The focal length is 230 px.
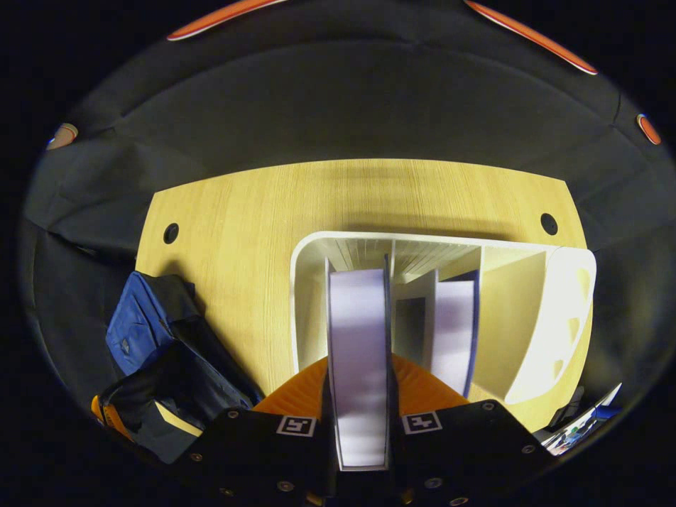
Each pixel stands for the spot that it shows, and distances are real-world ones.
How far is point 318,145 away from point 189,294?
15.55 inches

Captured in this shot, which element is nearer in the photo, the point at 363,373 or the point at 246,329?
the point at 363,373

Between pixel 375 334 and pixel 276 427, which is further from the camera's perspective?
pixel 375 334

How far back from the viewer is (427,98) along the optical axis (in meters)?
0.20

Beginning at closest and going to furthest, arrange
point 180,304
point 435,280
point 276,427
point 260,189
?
point 276,427 < point 435,280 < point 180,304 < point 260,189

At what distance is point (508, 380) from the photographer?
0.18 meters

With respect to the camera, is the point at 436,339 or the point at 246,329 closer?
the point at 436,339

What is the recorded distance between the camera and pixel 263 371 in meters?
0.35

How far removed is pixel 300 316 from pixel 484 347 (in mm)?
281

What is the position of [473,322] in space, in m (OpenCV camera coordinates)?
(0.084, 0.049, 0.118)

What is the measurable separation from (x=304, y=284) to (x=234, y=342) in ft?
0.87

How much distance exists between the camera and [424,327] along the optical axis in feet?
0.46

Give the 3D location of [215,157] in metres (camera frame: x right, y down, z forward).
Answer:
(-0.231, -0.203, 0.349)

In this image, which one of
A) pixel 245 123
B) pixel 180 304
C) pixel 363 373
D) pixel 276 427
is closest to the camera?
pixel 276 427

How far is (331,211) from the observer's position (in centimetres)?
40.4

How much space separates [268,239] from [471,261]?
0.33m

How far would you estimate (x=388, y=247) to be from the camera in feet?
0.67

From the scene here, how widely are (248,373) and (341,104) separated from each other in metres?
0.51

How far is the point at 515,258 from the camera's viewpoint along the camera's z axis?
0.682 feet

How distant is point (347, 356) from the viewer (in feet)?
0.37

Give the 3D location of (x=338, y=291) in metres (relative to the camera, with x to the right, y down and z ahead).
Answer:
(0.000, 0.024, 0.126)

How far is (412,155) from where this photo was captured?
1.287ft

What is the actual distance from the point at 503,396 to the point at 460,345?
19.6 cm
